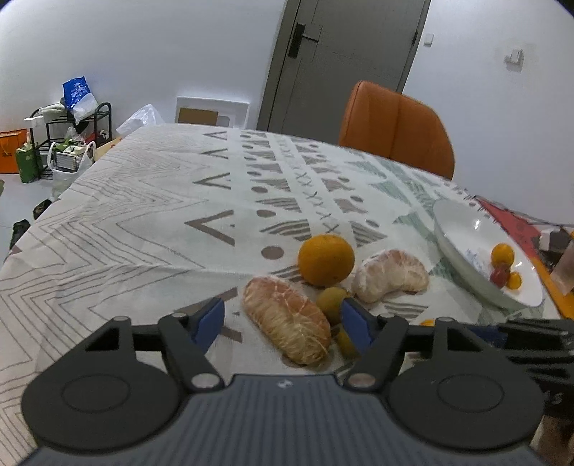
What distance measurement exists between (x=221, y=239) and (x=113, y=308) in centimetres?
10.4

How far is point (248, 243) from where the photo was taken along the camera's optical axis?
21.9cm

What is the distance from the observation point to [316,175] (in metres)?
0.35

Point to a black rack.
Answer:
(71, 126)

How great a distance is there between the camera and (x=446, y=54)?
40.70 inches

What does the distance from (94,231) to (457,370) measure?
0.814 ft

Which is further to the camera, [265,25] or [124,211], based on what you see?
[265,25]

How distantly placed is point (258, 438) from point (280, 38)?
5.582ft

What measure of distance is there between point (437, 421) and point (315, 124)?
176.6 centimetres

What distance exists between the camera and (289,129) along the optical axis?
1.62 metres

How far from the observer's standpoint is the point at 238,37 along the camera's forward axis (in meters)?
1.21

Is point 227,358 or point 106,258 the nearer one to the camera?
point 227,358

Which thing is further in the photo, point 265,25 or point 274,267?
point 265,25

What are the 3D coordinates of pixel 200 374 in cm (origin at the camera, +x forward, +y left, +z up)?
(6.0, 2.2, -3.5)

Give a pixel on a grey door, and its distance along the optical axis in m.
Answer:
(344, 61), 1.354 m

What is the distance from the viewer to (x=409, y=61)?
134.1 centimetres

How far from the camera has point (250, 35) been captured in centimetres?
120.6

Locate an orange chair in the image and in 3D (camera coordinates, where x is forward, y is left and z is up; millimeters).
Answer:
[399, 126], at (745, -369, 362)

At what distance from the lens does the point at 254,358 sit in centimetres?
14.6

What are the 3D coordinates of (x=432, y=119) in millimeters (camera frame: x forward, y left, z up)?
(743, -507, 412)
